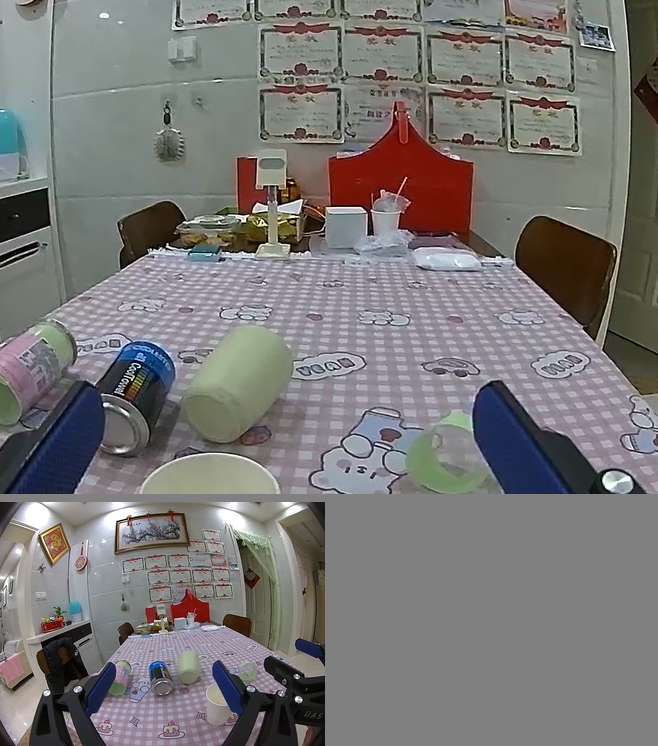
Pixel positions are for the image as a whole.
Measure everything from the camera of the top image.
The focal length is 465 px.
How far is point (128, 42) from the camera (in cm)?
144.7
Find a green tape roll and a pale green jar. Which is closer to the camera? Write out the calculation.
Green tape roll: pixel (443, 459), depth ≈ 33.4 cm
Pale green jar: pixel (239, 385), depth ≈ 37.4 cm
Comparison: 33.4 < 37.4
Answer: green tape roll
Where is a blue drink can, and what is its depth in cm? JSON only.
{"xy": [134, 397], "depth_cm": 35.4}
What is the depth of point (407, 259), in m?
0.956
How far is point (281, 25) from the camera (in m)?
1.366
